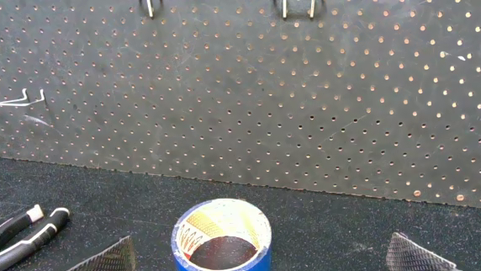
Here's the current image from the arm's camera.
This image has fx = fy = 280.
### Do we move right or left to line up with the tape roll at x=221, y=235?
Left.

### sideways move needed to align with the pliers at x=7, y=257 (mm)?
247mm to the left.

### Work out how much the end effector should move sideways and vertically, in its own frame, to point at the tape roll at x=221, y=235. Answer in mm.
45mm to the left, 139mm down.

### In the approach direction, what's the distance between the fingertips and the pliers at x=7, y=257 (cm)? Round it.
11cm.

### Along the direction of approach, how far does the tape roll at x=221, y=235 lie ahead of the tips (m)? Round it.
0.14m.

